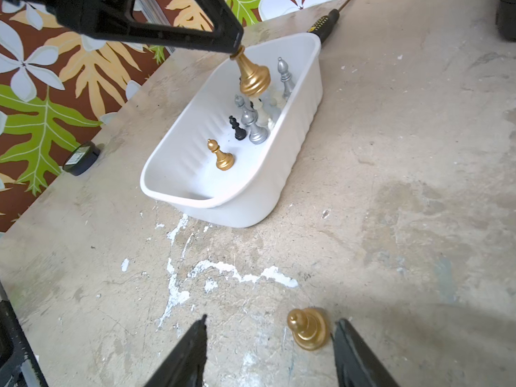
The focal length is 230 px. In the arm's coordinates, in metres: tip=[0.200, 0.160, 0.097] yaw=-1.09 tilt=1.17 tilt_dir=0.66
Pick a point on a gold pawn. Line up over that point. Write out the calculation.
Gold pawn: pixel (308, 329)
Spot straight below the gripper: (323, 360)
Offset right in the image ~ -0.003 m
Offset up in the image ~ 0.015 m
Image right, in the arm's axes = (cos(yaw), sin(yaw)) = (cos(-1.09), sin(-1.09)) = (0.462, -0.887)
Image up, in the arm's axes = (-sin(yaw), cos(yaw)) = (0.887, 0.462)
Move = offset right * image right + offset up * image up = -0.003 * (0.462, -0.887) + 0.015 * (0.887, 0.462) = (0.012, 0.010) m
Target = tip + move = (0.200, 0.160) + (0.012, 0.010) = (0.212, 0.170) m
Distance to move = sqrt(0.012**2 + 0.010**2) = 0.016 m
Already lined up (within 0.02 m)? 0.016 < 0.02, so yes
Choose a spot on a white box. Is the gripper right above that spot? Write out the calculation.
White box: pixel (261, 193)
Spot straight below the gripper: (323, 360)
Offset right in the image ~ -0.031 m
Offset up in the image ~ 0.119 m
Image right, in the arm's axes = (cos(yaw), sin(yaw)) = (cos(-1.09), sin(-1.09)) = (0.462, -0.887)
Image up, in the arm's axes = (-sin(yaw), cos(yaw)) = (0.887, 0.462)
Move = offset right * image right + offset up * image up = -0.031 * (0.462, -0.887) + 0.119 * (0.887, 0.462) = (0.091, 0.082) m
Target = tip + move = (0.200, 0.160) + (0.091, 0.082) = (0.291, 0.242) m
Distance to move = sqrt(0.091**2 + 0.082**2) = 0.122 m
Lined up (within 0.02 m)? 0.122 >= 0.02, so no
